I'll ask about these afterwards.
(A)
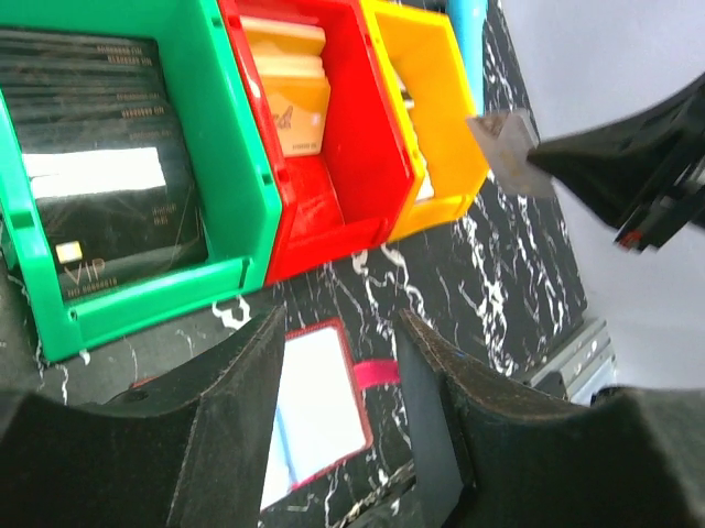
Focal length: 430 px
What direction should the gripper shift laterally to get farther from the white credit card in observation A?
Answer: left
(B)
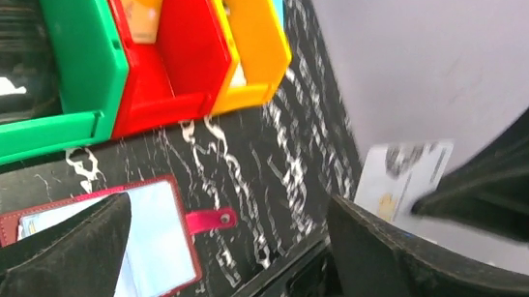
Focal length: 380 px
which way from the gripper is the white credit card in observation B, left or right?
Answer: right
